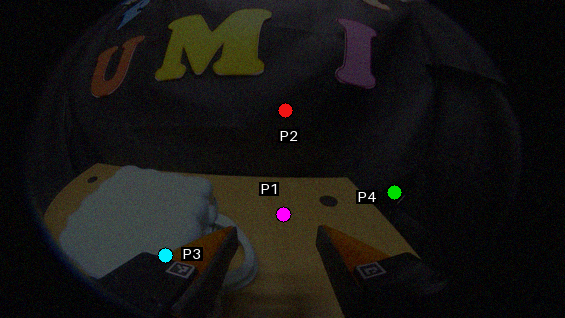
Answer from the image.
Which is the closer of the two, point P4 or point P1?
That's point P1.
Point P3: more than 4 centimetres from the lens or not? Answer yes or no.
yes
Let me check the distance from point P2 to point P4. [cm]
~59 centimetres
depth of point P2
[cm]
Its depth is about 44 centimetres.
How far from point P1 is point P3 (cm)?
~32 centimetres
